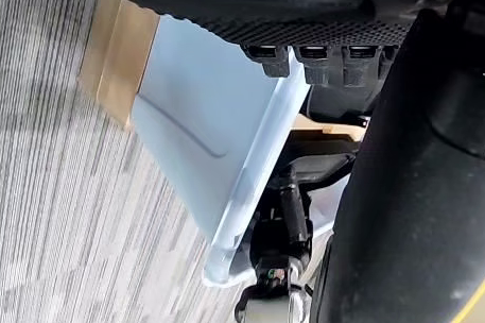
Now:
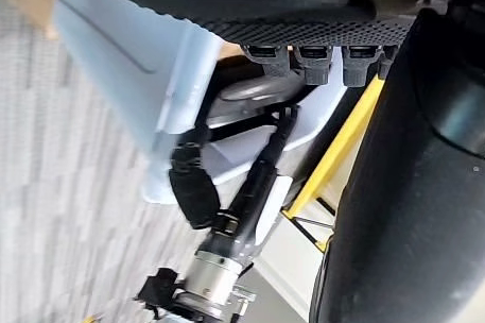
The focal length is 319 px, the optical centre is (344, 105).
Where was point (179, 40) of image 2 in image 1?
[251, 129]
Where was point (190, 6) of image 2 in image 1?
on the gripper
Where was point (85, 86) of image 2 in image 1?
[142, 170]
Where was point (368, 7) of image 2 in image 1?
on the gripper
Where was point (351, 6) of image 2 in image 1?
on the gripper
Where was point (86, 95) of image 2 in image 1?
[141, 178]
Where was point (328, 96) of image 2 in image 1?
hidden
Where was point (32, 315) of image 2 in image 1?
out of view
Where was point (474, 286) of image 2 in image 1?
on the gripper
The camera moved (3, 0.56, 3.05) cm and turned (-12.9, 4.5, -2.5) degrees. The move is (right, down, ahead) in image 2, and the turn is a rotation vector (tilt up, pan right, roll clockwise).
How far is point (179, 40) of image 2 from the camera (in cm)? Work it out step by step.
Match in image 1: (251, 129)
Lens distortion: small
Corrected for the turn = (251, 129) rotated by (12.9, -4.5, 2.5) degrees = (223, 52)
Disparity in x = 223 - 179 = 44 px
Pixels from centre = 223 - 344 = -121 px
Depth = (focal length * move right - pixels from centre * move ahead) / disparity = (319 * 3 - (-121) * 3.05) / 44 = (957 - (-369.05)) / 44 = 1326.05 / 44 = 30.1 cm
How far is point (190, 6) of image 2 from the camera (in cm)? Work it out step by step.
Match in image 1: it moves with the camera, so can't triangulate
Depth ~ 6.2 cm
